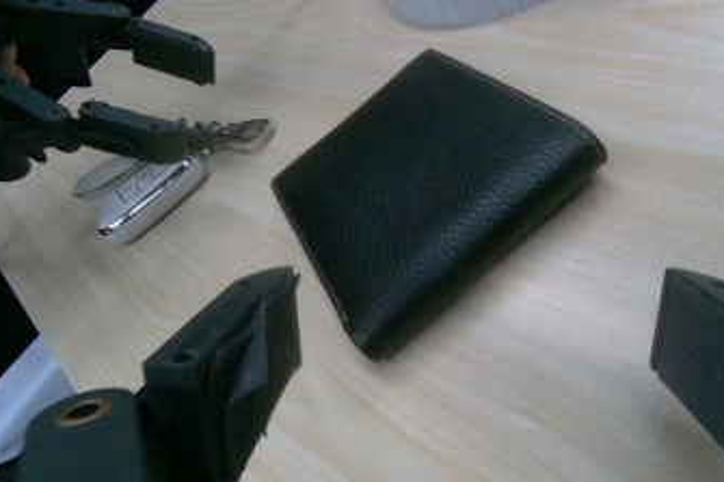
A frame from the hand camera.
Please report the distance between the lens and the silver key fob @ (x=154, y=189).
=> 25.5 centimeters
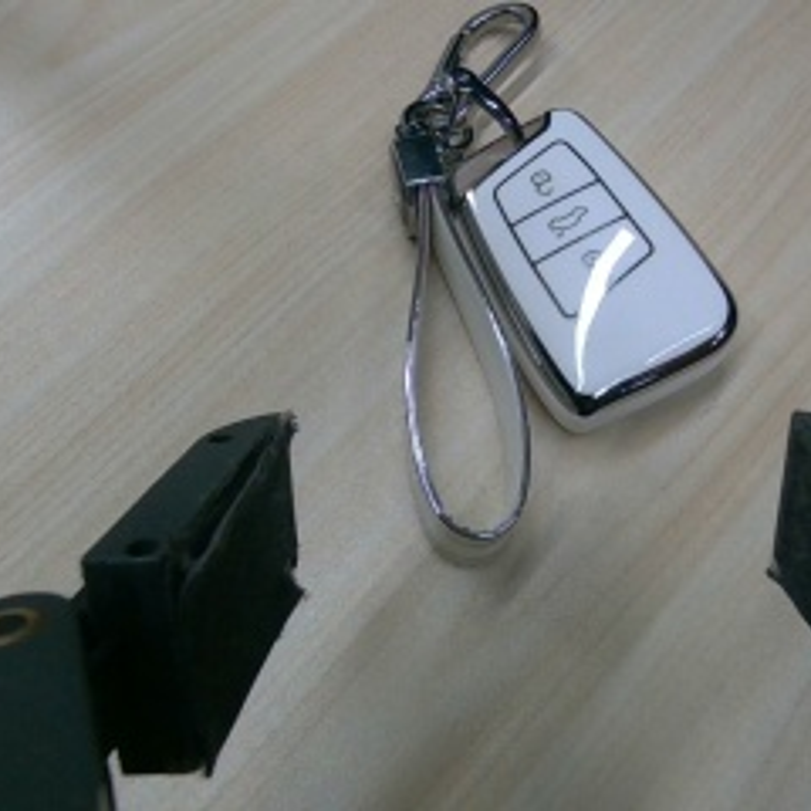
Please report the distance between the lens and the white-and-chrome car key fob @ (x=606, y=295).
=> 13.5 centimeters
